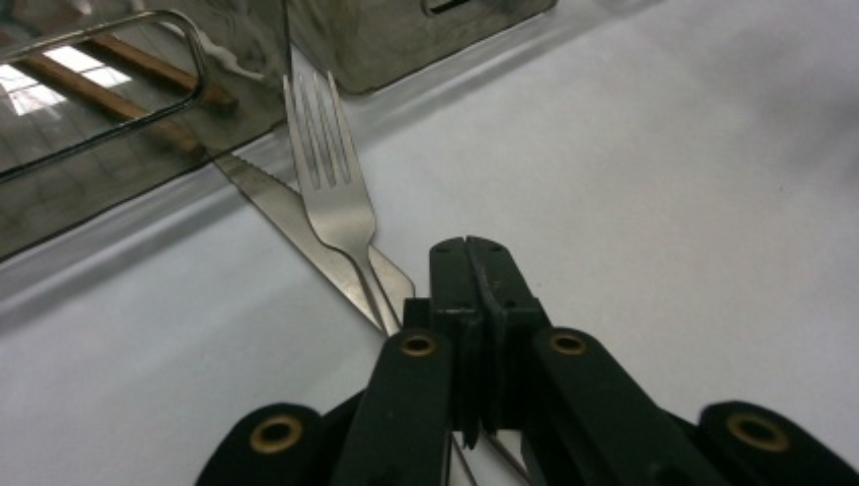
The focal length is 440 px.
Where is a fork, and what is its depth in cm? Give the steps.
Position in the image: (339, 205)
Edges: (309, 214), (367, 197)
Apparent span = sqrt((367 - 309)^2 + (214 - 197)^2) = 60 px
Real span: about 2.3 cm
Depth = focal length * real span / apparent span = 440 * 2.3 / 60 = 16.9 cm
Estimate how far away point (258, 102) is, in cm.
15.6
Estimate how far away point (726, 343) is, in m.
0.17
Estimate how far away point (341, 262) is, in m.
0.15
